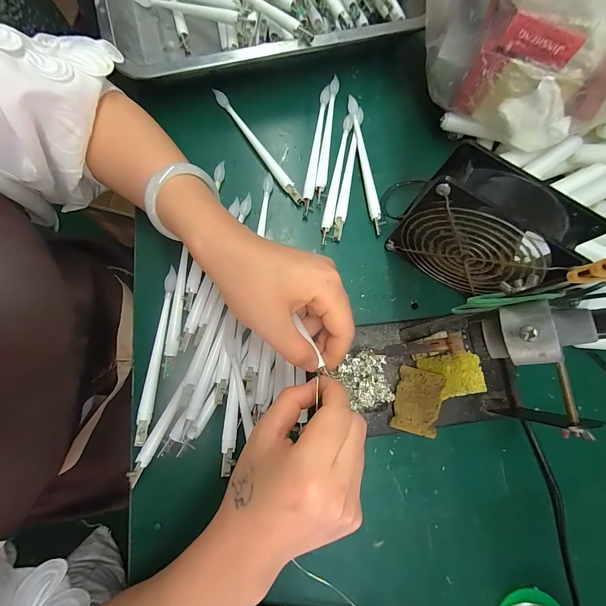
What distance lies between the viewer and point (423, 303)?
0.31 metres

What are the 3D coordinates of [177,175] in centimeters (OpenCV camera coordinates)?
(-9.3, -9.4, 22.5)

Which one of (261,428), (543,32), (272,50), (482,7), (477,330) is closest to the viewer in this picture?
(477,330)

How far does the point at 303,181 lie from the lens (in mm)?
325

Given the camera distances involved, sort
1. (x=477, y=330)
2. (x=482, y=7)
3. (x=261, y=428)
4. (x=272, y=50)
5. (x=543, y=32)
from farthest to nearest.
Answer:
(x=272, y=50) > (x=482, y=7) > (x=543, y=32) > (x=261, y=428) > (x=477, y=330)

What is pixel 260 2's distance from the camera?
0.31 m

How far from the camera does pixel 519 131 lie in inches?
11.24

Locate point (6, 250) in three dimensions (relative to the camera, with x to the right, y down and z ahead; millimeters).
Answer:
(-201, -36, 206)

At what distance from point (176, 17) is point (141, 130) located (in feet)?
0.64

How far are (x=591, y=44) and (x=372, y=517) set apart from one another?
1.348ft

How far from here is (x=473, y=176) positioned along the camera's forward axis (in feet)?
0.74

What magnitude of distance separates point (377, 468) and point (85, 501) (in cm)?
37.2

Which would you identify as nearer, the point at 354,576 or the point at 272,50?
the point at 354,576

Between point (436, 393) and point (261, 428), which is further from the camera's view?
point (436, 393)

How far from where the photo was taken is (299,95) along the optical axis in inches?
13.64

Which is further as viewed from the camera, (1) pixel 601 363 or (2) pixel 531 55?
(1) pixel 601 363

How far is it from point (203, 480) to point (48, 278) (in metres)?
0.22

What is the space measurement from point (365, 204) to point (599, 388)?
292 millimetres

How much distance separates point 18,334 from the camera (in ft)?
0.67

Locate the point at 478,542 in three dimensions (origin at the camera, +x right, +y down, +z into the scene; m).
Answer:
(0.156, 0.213, 0.269)

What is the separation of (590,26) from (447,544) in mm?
420

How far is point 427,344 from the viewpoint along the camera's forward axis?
192 mm

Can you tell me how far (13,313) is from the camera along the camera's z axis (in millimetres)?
202
